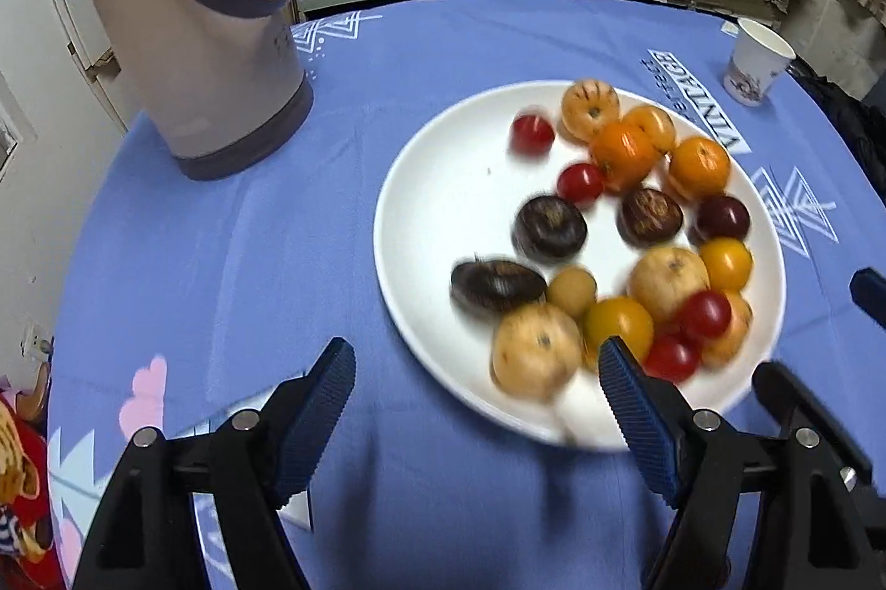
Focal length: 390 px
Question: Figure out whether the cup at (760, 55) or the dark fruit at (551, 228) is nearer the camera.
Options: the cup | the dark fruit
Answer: the dark fruit

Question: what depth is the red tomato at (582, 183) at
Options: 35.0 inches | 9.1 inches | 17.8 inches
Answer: 9.1 inches

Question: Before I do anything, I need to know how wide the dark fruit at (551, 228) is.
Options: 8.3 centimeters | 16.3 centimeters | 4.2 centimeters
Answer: 4.2 centimeters

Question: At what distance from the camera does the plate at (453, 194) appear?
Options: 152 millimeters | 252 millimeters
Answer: 252 millimeters

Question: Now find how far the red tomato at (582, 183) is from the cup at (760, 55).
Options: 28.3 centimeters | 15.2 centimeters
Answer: 28.3 centimeters

